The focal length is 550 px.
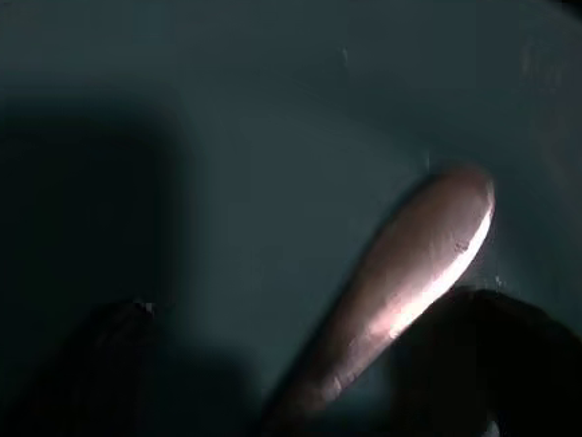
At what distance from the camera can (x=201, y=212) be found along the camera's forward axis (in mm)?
113

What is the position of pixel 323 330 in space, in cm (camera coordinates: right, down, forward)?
(0.6, 2.2, 10.6)

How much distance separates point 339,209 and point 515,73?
0.138 ft

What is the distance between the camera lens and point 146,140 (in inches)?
4.56

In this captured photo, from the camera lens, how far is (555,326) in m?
0.088

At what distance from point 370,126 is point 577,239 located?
44 mm

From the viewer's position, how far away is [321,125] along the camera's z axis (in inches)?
4.41

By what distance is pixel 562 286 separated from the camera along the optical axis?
10.4 cm

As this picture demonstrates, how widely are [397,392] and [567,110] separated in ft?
0.202

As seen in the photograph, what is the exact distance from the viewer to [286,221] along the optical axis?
0.110 meters

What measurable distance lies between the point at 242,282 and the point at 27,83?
0.058 m

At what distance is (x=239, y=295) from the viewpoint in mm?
110

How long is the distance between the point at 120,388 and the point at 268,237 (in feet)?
0.137

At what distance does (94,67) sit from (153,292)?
0.154 feet

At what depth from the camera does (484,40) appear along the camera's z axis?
107 millimetres

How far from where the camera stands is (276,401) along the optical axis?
103 millimetres

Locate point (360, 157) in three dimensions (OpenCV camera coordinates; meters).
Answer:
(0.014, -0.012, 0.111)

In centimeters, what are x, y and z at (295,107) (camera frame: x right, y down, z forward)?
(0.1, -2.2, 11.3)
